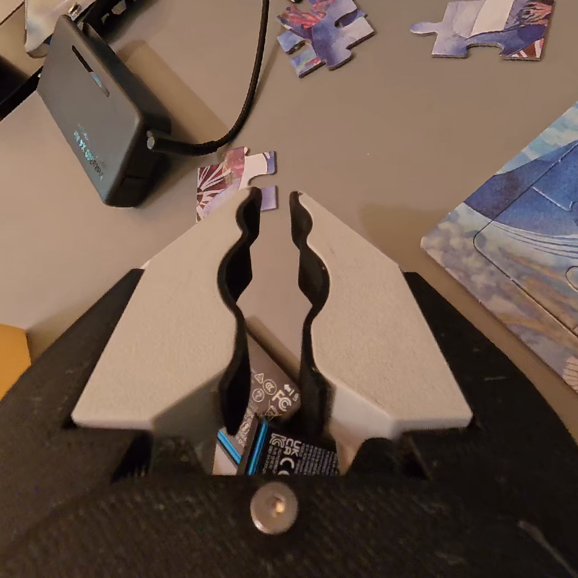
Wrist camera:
The estimated depth of the spot at column 201, row 303 from the camera is 3.4 in.
The estimated depth of the spot at column 179, row 355 from the camera is 3.0 in.
The difference in camera distance, the spot at column 374, row 140 minus the spot at column 185, row 463, is 5.0 in.
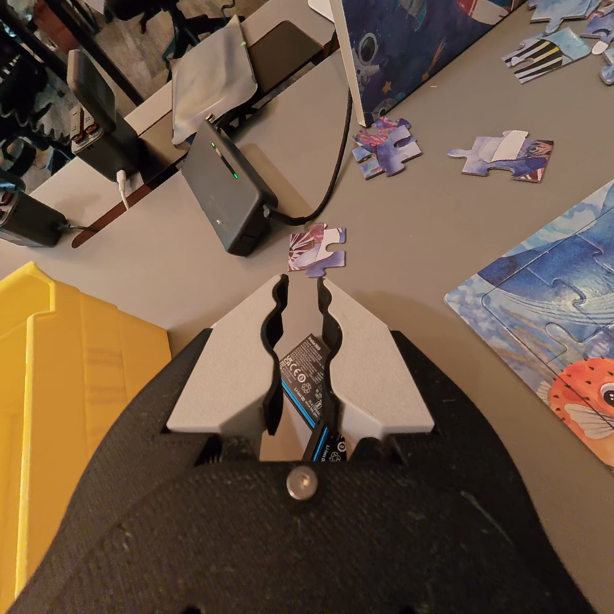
The estimated depth of the spot at column 250, row 304 from the camera is 4.3 in.
The estimated depth of the spot at column 254, row 191 from the camera is 7.6 in.
The difference in camera distance, the spot at column 59, row 89 minus the spot at column 492, row 258, is 84.5 in.
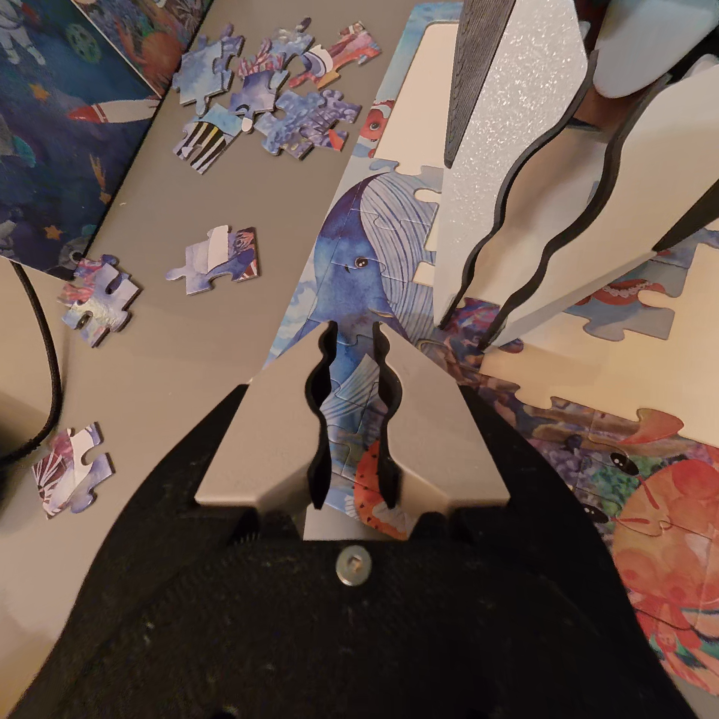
The estimated depth of the spot at column 256, row 129 from the camera is 8.0 in.
The estimated depth of the spot at column 13, row 387 from the camera is 7.7 in.
The difference in camera distance, the spot at column 716, row 461 minus the spot at column 645, row 58, is 1.3 in.
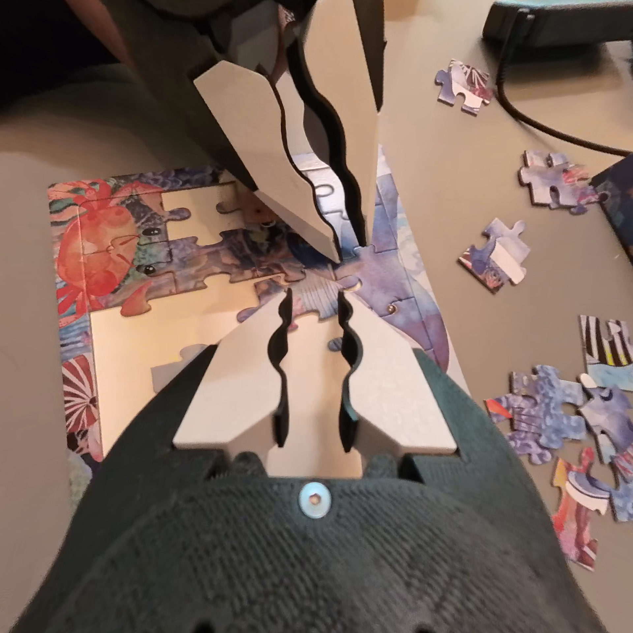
The estimated depth of the spot at column 14, row 218 from the camera is 6.1 in.
The estimated depth of the spot at column 119, row 405 from the camera is 5.5 in.
The difference in camera distance, the spot at column 350, row 263 minus the spot at column 428, row 426, is 4.1 in.
